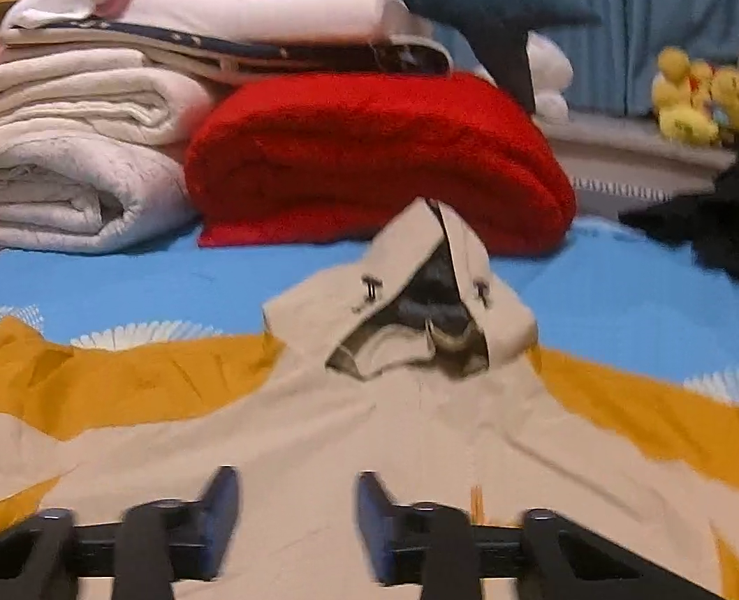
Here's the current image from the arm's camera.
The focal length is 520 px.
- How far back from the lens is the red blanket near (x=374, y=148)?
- Roughly 70.7 centimeters
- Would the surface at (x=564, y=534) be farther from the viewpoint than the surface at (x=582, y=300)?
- No
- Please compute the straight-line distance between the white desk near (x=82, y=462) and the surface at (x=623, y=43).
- I don't see the white desk anywhere in the frame.
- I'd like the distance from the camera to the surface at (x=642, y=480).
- Roughly 33.6 centimeters
